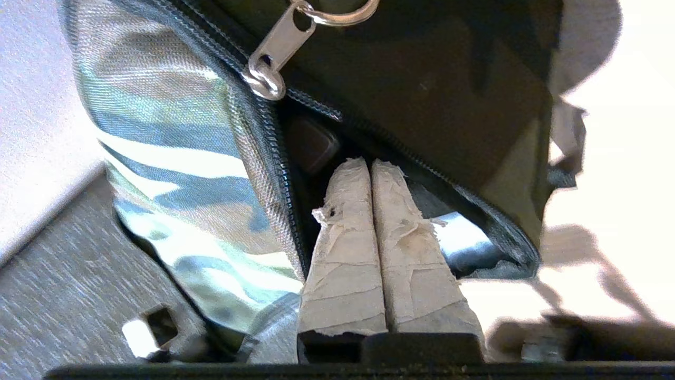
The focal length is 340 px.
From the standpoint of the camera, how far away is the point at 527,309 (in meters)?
0.527

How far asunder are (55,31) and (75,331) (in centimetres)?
47.7

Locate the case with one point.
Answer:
[314,142]

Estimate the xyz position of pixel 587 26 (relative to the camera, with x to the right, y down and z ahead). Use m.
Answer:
(0.152, -0.102, 0.206)

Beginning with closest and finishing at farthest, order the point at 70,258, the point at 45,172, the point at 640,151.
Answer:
the point at 640,151 < the point at 45,172 < the point at 70,258

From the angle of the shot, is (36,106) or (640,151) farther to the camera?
(36,106)

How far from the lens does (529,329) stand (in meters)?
0.582

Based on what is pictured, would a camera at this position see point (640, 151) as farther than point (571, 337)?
No

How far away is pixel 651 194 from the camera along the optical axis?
278mm

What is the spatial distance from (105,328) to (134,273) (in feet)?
0.305

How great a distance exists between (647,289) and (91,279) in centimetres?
77.9

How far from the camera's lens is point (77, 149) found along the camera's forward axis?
47.5cm

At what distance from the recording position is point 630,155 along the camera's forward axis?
260mm

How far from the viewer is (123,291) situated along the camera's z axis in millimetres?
578

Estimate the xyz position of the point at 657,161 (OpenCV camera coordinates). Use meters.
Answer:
(0.240, -0.023, 0.255)

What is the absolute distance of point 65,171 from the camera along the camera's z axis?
0.491 meters

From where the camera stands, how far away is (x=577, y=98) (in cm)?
24.1

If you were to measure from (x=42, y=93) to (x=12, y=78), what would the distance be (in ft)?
0.161
